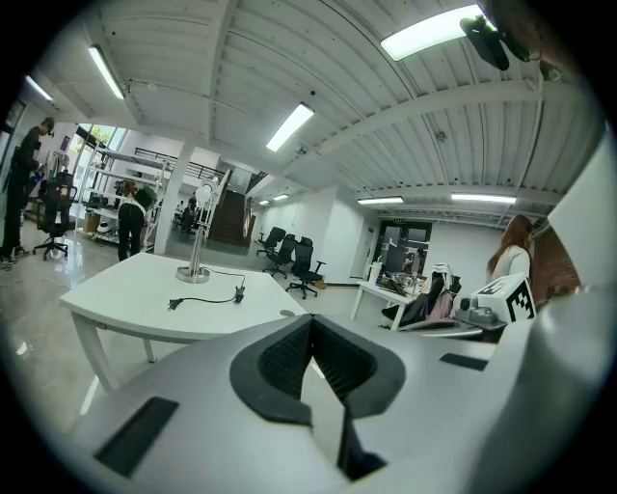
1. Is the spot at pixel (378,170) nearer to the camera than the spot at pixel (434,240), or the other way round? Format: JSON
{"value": "spot at pixel (378,170)"}
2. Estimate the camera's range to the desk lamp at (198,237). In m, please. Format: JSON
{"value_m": 0.52}
